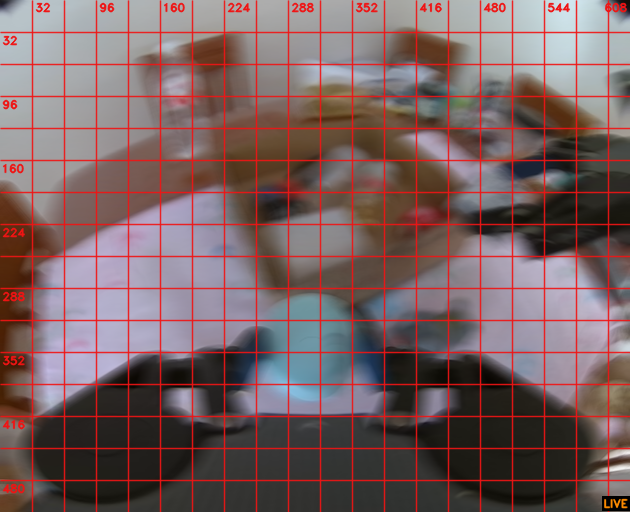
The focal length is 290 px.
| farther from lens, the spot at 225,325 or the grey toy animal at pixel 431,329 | spot at 225,325 |
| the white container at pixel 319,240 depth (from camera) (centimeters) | 27.7 |
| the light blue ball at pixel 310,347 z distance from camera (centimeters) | 13.3 |
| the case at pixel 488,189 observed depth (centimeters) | 19.9 |
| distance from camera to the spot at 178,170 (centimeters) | 46.0 |
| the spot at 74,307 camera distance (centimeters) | 28.3 |
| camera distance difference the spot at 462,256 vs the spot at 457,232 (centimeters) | 5.5 |
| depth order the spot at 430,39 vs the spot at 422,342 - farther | spot at 430,39 |
